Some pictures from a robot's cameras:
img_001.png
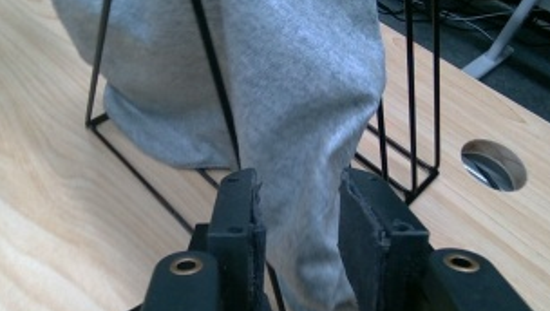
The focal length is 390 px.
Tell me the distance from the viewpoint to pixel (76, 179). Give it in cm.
24.2cm.
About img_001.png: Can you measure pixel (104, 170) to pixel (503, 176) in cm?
29.3cm.
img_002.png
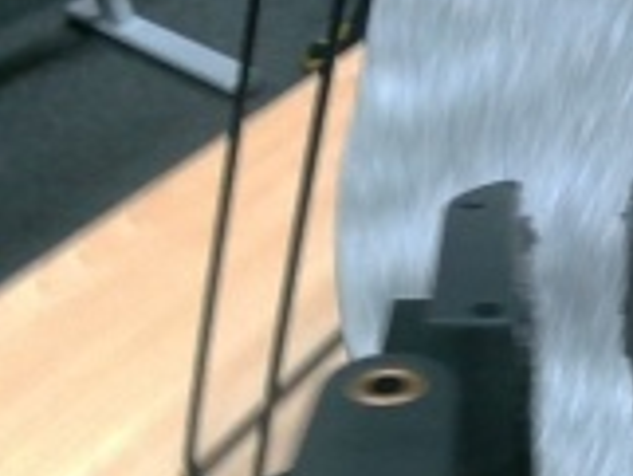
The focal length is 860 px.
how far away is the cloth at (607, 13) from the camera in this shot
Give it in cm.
18.0cm.
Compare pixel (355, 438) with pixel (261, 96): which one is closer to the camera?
Pixel (355, 438).
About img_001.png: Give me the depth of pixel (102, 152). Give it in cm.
25.7cm.
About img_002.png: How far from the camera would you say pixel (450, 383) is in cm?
7.5cm.
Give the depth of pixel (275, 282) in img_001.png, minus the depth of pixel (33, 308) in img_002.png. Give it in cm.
-16.9cm.
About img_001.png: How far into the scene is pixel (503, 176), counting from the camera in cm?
30.8cm.
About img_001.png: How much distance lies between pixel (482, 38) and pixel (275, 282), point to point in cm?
173.2cm.
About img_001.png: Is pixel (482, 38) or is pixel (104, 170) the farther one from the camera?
Pixel (482, 38).
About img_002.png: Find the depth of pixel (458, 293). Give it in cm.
8.8cm.
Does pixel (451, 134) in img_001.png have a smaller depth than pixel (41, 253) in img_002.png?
Yes.
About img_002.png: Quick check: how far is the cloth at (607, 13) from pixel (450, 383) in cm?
13.2cm.
